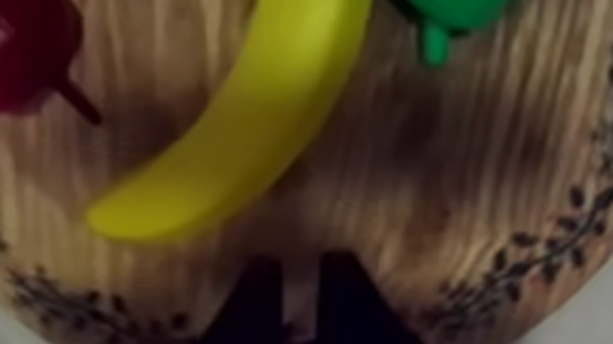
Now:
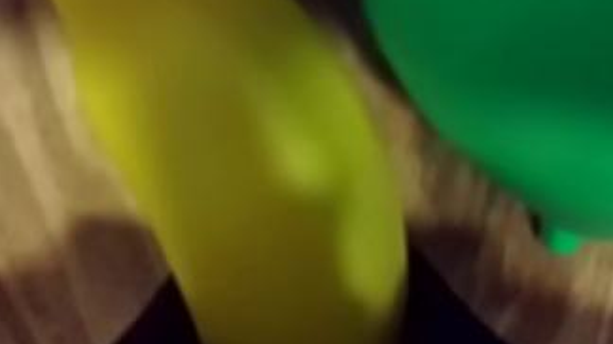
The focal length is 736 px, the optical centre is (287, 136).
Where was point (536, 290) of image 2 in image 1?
[420, 96]
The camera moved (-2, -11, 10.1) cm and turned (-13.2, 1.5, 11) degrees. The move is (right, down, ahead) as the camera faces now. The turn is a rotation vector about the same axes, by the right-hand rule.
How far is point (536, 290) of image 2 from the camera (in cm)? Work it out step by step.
Same point in image 1: (420, 96)
Lens distortion: too large to triangulate
Depth ≈ 14.1 cm
